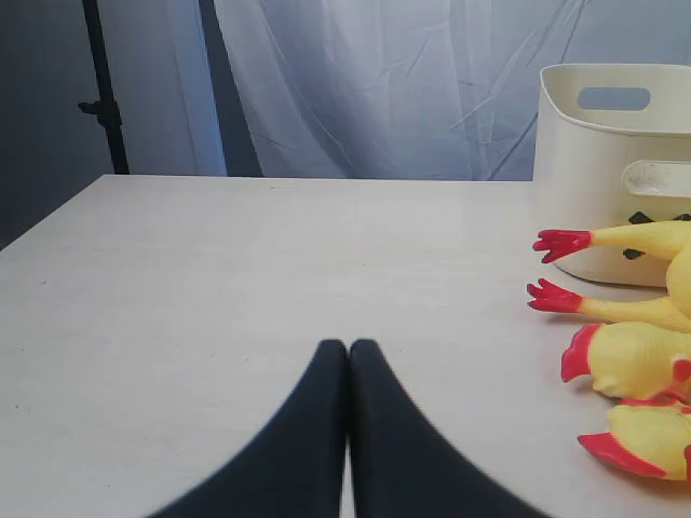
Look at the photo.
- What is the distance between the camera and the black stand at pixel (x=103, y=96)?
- Approximately 78.7 centimetres.
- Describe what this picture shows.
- A dark gripper reaches over a mostly bare white table with yellow and red rubber chickens and a cream-coloured bin on the right, in front of a pale sheet hung as a backdrop.
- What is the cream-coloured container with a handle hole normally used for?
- Storing or carrying things
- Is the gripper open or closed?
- The gripper is closed, or very nearly so.
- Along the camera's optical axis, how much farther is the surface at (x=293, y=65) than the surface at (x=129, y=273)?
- Approximately 35.7 centimetres.
